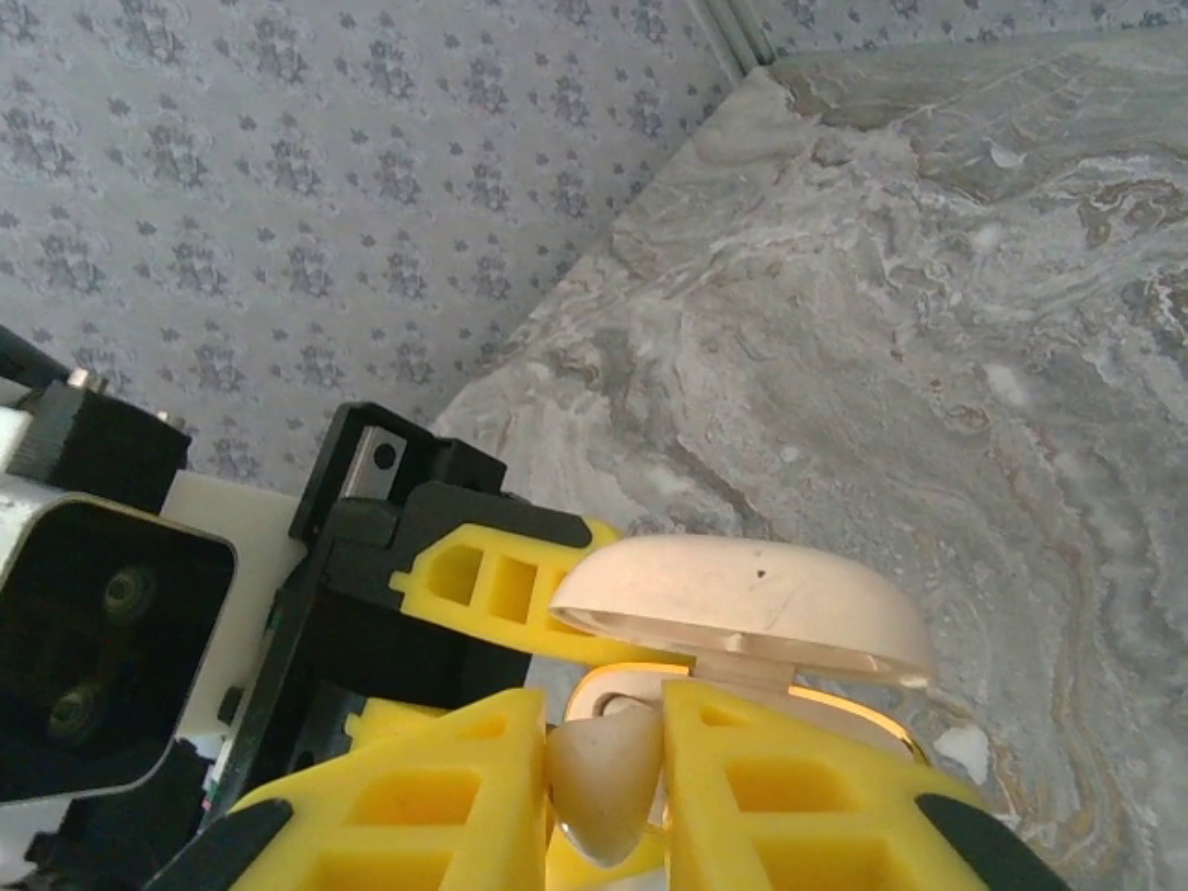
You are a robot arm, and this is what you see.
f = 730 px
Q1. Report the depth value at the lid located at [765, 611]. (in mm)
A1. 87 millimeters.

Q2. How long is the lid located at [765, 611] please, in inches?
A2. 1.9 inches.

